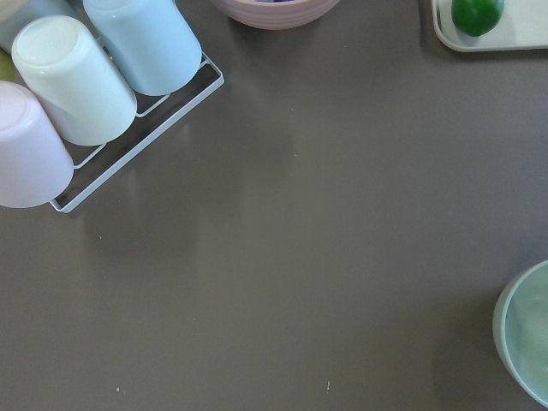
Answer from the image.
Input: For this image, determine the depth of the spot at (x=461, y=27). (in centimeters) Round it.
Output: 42 cm.
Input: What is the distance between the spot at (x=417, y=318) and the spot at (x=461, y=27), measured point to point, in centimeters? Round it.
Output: 31 cm.
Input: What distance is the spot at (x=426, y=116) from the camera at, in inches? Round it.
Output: 17 in.
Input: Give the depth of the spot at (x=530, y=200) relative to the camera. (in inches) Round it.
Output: 16 in.
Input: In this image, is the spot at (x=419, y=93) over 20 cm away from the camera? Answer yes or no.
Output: Yes.
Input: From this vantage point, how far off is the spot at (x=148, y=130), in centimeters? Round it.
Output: 43 cm.
